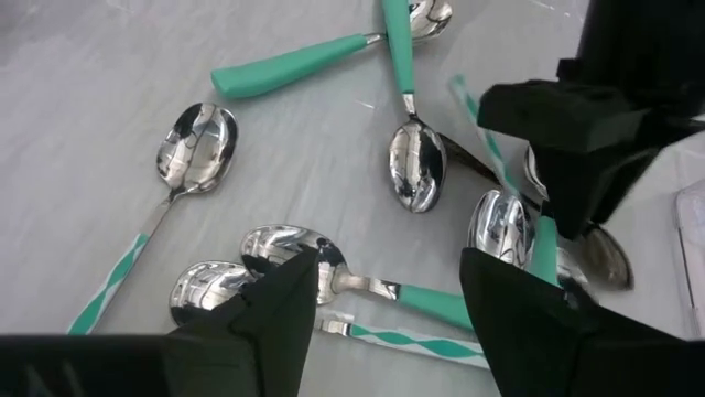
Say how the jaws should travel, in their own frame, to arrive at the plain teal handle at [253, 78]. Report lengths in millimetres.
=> left by 71; up by 49; forward by 130
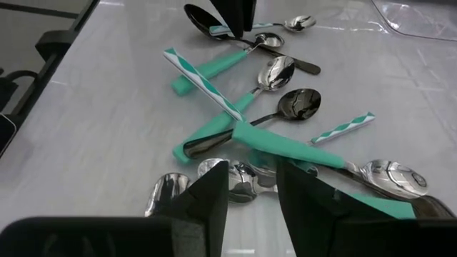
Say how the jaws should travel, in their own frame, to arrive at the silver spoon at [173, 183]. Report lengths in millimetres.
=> left by 54; down by 46; forward by 57
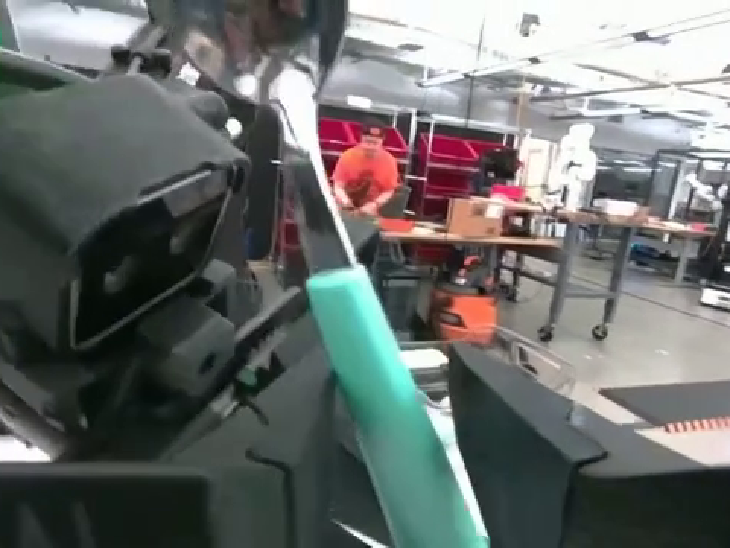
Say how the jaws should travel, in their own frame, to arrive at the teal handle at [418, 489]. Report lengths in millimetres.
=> right by 4; down by 16; back by 22
